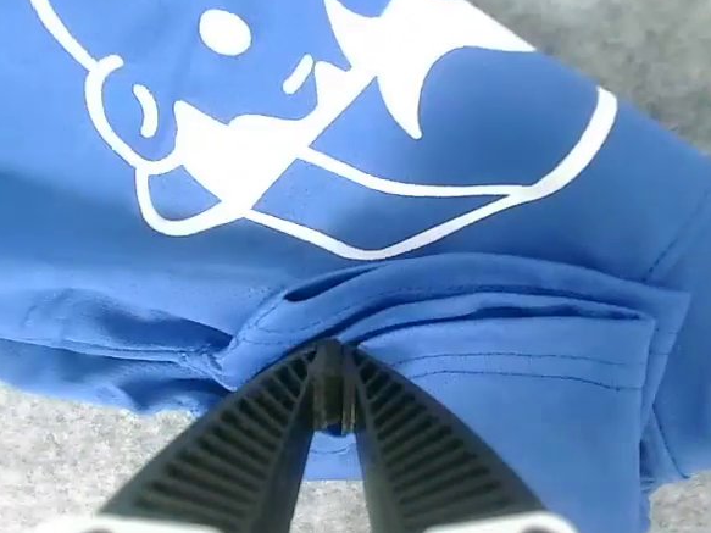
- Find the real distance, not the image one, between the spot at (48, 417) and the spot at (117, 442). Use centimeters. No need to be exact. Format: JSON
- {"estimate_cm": 2}
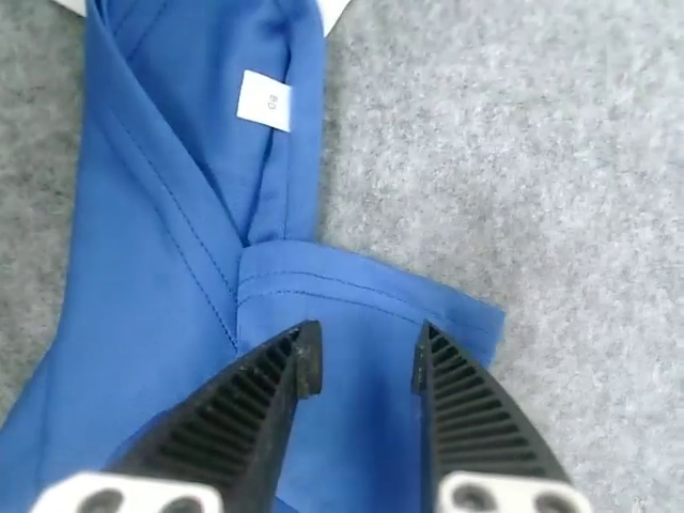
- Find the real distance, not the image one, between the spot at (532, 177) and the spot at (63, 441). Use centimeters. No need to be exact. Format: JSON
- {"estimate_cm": 19}
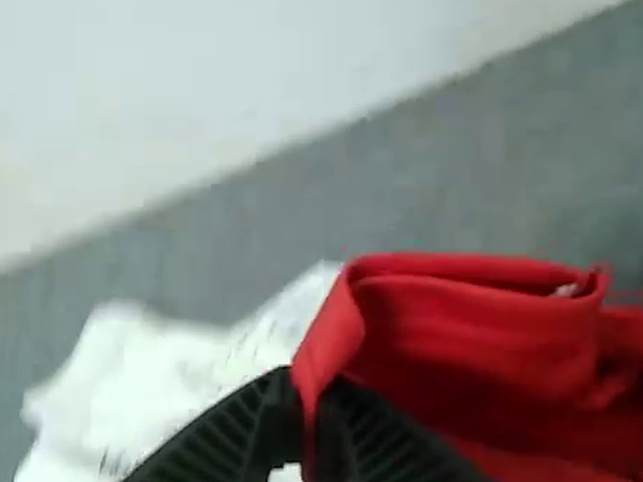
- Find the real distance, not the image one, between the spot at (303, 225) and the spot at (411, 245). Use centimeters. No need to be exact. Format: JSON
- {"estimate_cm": 8}
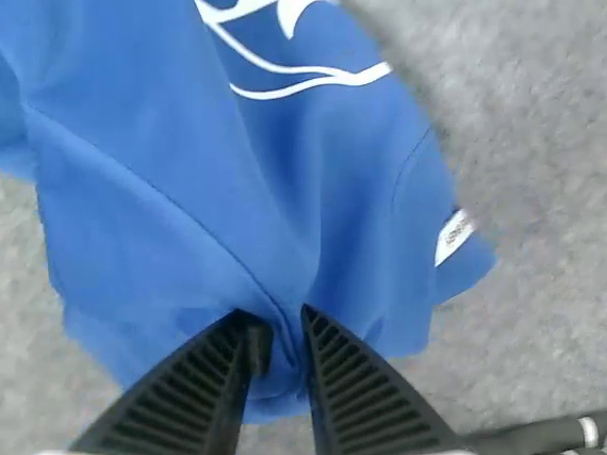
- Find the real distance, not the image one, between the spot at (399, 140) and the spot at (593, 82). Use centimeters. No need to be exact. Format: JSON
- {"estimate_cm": 11}
